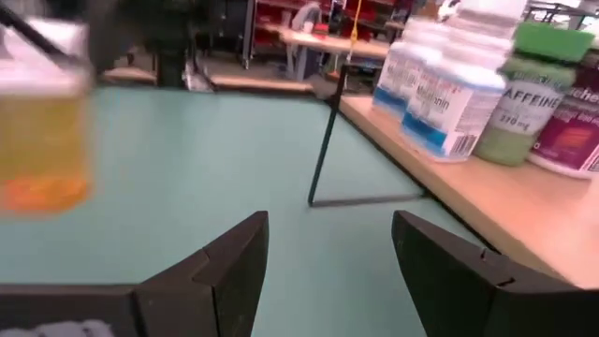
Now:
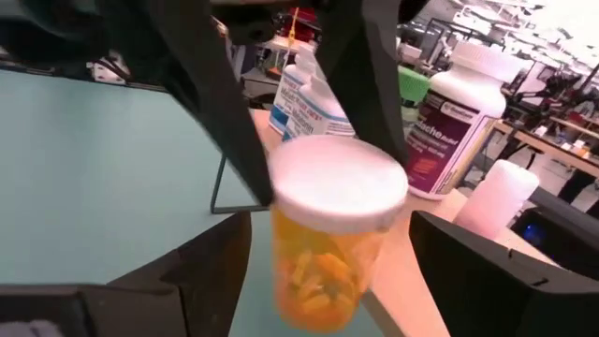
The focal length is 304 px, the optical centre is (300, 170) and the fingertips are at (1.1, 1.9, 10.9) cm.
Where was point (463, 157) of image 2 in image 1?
out of view
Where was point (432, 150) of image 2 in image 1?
[585, 117]
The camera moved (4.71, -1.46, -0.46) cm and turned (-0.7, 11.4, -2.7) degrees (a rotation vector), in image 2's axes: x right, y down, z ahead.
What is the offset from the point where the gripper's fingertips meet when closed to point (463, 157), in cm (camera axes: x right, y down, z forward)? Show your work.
Match in image 1: out of view, so can't triangulate
Depth by eye ≈ 25.8 cm
Right of the camera ≈ 14.0 cm
Down from the camera ≈ -1.1 cm
From the fingertips = (right, down, depth) - fingertips = (14.0, -1.1, 25.8) - (1.1, 1.9, 10.9) = (12.9, -3.0, 14.9) cm
Is that point where the fingertips would close? no
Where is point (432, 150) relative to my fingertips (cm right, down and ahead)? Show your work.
Match in image 1: (585, 117)
Lens distortion: small
Without the rotation = (585, 117) rotated by (0.7, -11.4, 2.7) degrees = (490, 131)
Disparity in x = 490 - 432 = 58 px
Pixels from centre = 490 - 300 = 190 px
Depth = (focal length × move right - pixels from centre × move ahead) / disparity = (304 × 4.71 - 190 × (-0.46)) / 58 = (1431.84 - (-87.4)) / 58 = 1519.24 / 58 = 26.2 cm
Right of the camera = (x - centre x) × depth / focal length = (432 - 300) × 26.2 / 304 = 11.4 cm
Down from the camera = (y - centre y) × depth / focal length = (150 - 170) × 26.2 / 304 = -1.7 cm
From the fingertips = (right, down, depth) - fingertips = (11.4, -1.7, 26.2) - (1.1, 1.9, 10.9) = (10.3, -3.6, 15.3) cm
Is that point where the fingertips would close? no
